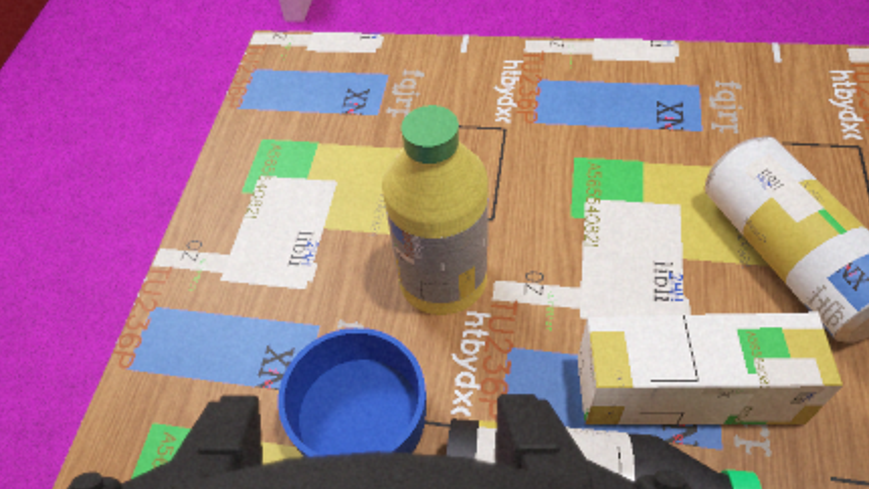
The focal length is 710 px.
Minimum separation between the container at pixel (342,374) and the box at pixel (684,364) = 92 mm
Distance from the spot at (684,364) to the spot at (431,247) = 150 mm
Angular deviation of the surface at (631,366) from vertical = 90°
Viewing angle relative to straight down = 36°
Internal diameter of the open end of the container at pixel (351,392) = 79 mm
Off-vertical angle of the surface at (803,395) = 1°
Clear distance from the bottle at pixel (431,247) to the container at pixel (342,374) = 41 mm
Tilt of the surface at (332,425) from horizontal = 0°
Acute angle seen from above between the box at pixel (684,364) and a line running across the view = 0°
